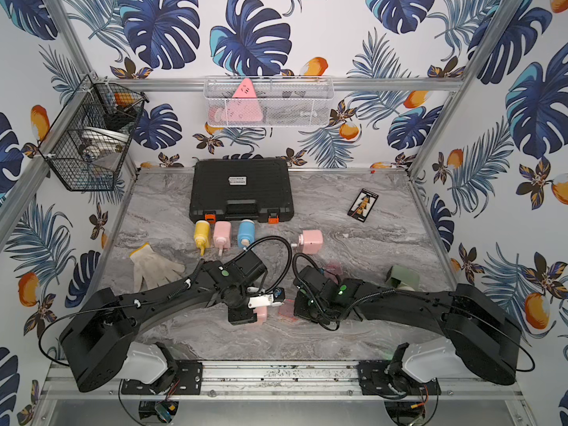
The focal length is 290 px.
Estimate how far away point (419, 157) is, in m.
1.191
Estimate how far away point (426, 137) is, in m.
1.135
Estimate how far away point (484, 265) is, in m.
0.877
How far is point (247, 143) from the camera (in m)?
1.188
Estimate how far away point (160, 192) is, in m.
1.174
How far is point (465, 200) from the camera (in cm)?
96.1
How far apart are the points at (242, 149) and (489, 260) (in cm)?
90.5
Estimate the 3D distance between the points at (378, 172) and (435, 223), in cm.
29.9
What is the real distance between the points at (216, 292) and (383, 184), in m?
0.909
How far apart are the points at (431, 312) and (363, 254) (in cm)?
52.3
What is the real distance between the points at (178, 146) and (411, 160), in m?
0.980
